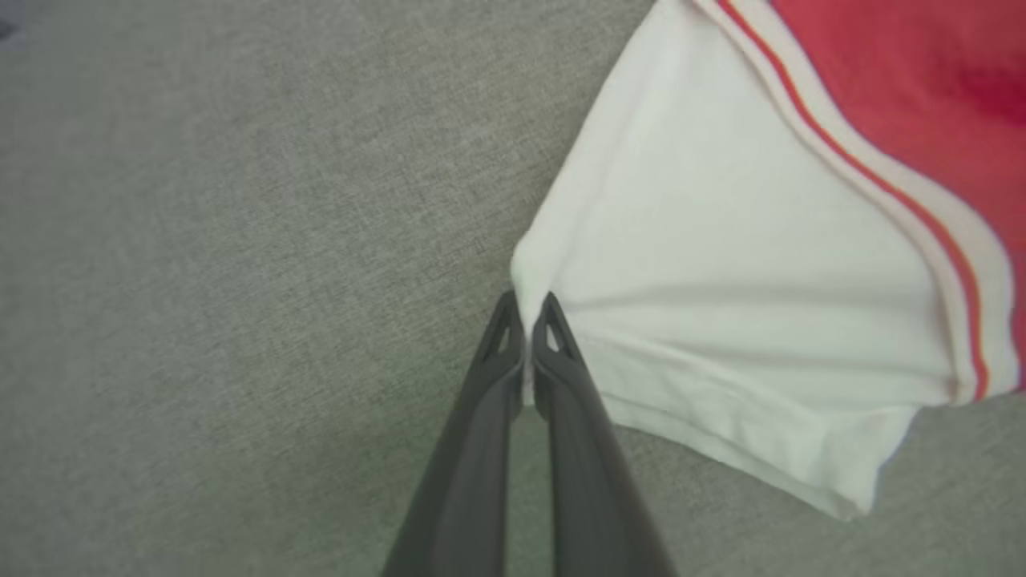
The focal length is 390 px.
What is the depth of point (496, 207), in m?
0.118
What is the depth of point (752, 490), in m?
0.110
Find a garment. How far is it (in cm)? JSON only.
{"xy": [760, 285], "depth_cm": 11.4}
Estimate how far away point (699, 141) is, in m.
0.122
